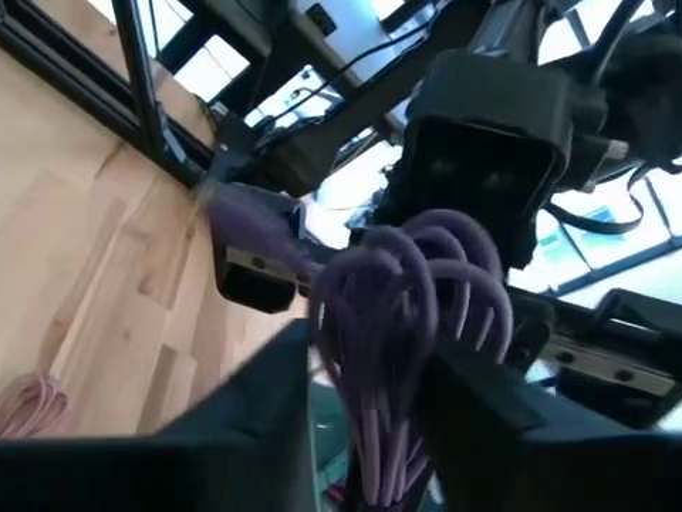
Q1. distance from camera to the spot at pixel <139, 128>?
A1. I'd say 21.1 in.

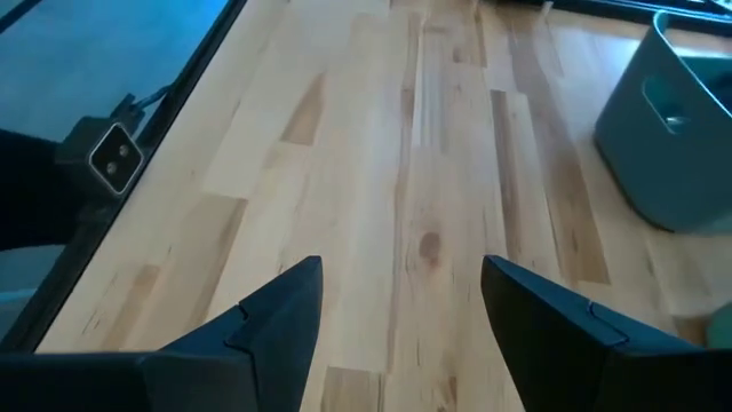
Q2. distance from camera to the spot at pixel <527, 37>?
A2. I'd say 19.8 in.

